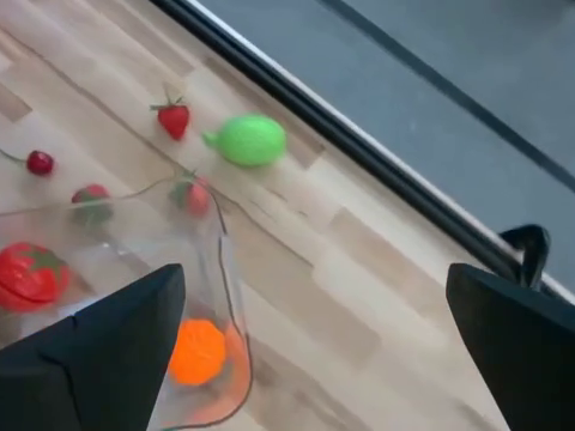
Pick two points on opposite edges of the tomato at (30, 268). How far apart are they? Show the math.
Real size ≈ 5.1 cm
Opposite edges: (17, 310), (38, 246)
Apparent size = sqrt((38 - 17)^2 + (310 - 246)^2) = 67 px
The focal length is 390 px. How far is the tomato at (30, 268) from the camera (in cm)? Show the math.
Distance = focal length * real size / apparent size = 390 * 5.1 / 67 = 29.7 cm
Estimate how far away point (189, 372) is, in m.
0.306
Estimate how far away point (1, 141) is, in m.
0.369
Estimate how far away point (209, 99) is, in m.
0.432
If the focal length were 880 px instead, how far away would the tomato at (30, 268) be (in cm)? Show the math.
Distance = focal length * real size / apparent size = 880 * 5.1 / 67 = 67.0 cm
